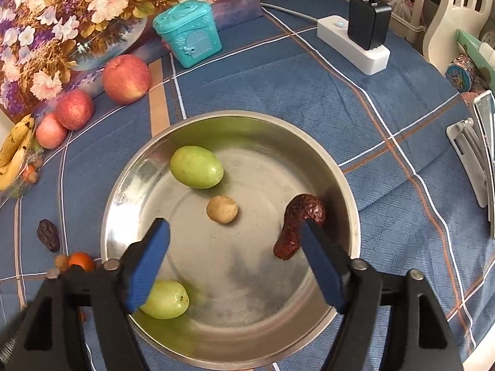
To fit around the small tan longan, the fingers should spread 2.8 centimeters.
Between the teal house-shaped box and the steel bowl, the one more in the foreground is the steel bowl.
